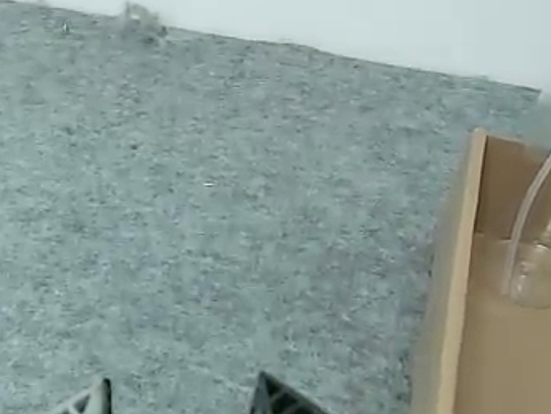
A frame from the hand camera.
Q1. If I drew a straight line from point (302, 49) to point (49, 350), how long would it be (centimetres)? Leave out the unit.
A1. 27.8

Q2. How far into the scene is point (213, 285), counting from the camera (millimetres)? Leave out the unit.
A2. 330

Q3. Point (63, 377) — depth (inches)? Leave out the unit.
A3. 11.1

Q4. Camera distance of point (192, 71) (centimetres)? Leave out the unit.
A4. 46.2

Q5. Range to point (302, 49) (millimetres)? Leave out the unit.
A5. 489

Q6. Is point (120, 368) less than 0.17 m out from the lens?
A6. No.

